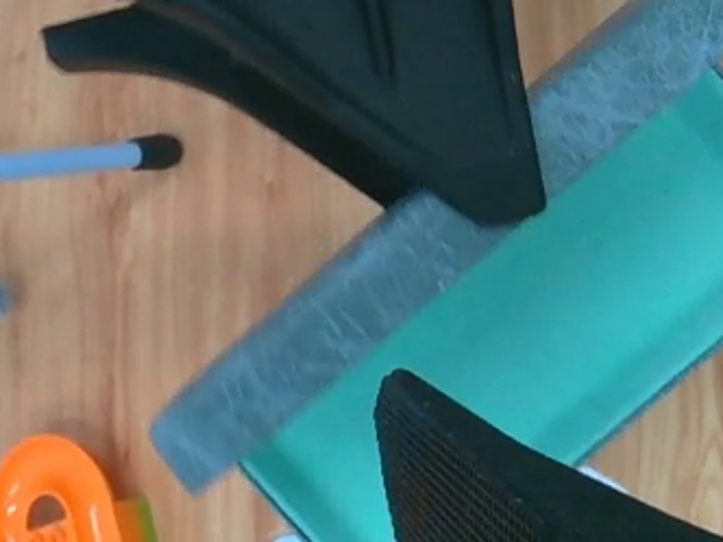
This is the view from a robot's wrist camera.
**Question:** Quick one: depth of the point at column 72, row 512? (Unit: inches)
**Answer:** Somewhere near 18.6 in.

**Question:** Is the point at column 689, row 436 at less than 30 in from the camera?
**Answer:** Yes

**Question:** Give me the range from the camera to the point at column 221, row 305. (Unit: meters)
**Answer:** The depth is 0.478 m.

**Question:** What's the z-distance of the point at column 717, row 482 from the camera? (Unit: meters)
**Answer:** Somewhere near 0.373 m.

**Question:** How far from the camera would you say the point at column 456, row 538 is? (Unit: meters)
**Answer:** 0.109 m.

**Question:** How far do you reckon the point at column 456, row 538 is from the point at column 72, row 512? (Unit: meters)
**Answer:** roughly 0.409 m

